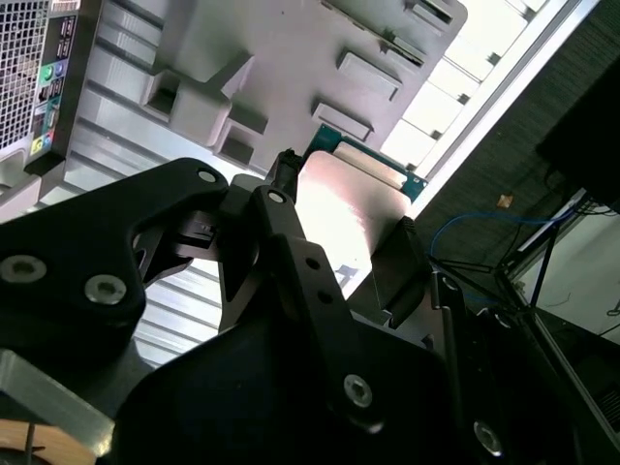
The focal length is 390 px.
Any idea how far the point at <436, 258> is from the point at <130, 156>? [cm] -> 126.6 cm
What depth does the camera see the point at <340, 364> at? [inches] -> 2.7 in
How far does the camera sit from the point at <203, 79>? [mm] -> 336 mm
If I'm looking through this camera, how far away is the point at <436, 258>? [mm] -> 1447 mm
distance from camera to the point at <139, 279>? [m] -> 0.071 m
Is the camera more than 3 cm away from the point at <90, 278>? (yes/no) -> yes
